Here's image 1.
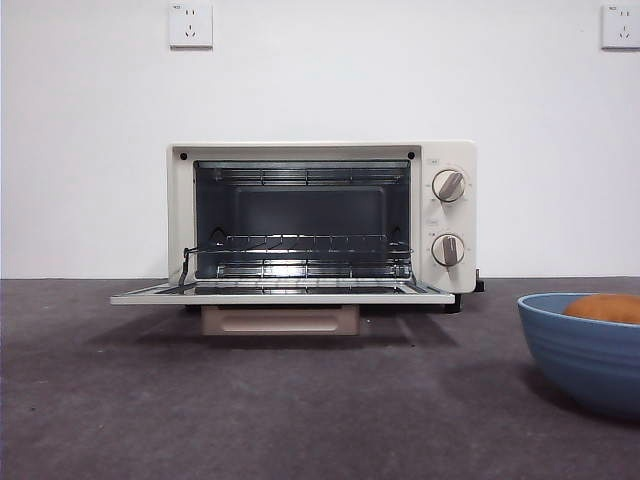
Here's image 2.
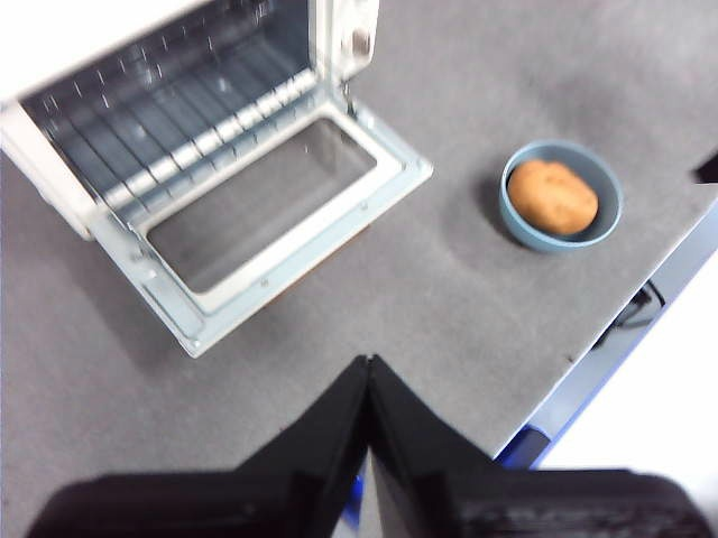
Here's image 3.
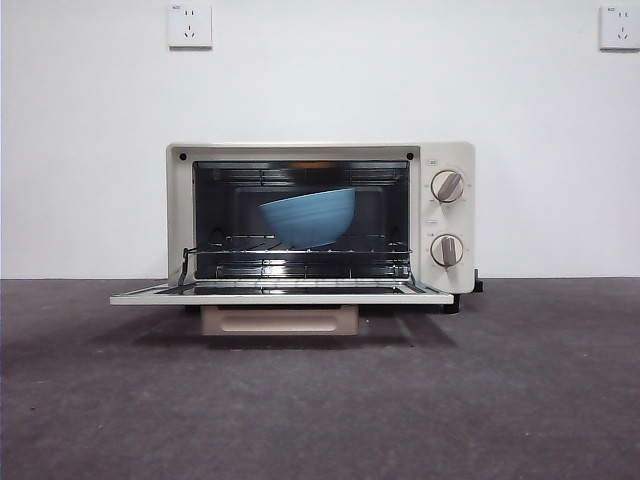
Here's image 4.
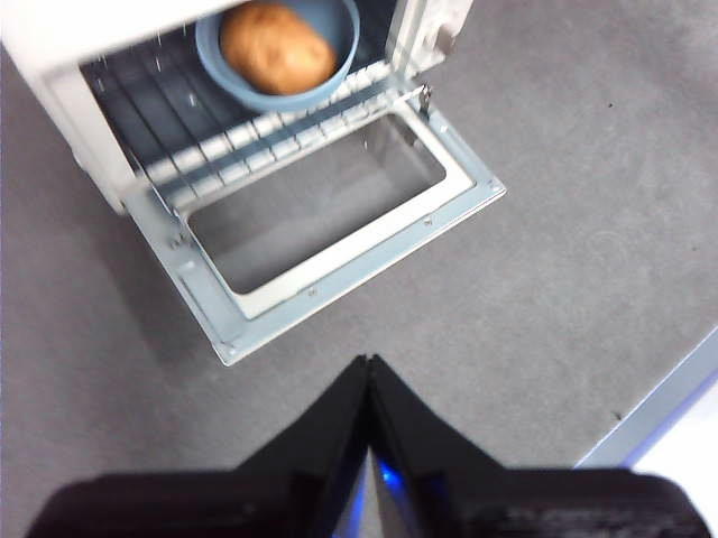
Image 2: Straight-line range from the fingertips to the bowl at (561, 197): 0.438 meters.
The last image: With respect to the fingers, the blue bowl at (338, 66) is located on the left.
